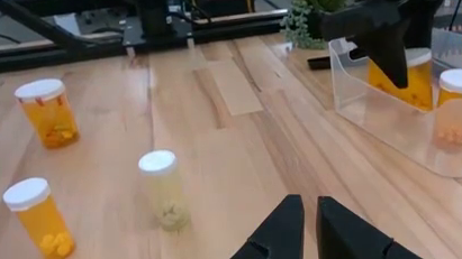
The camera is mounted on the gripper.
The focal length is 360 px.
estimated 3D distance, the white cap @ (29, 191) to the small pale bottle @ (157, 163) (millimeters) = 86
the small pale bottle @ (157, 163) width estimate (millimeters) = 26
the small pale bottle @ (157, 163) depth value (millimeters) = 270
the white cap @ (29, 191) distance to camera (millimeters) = 247
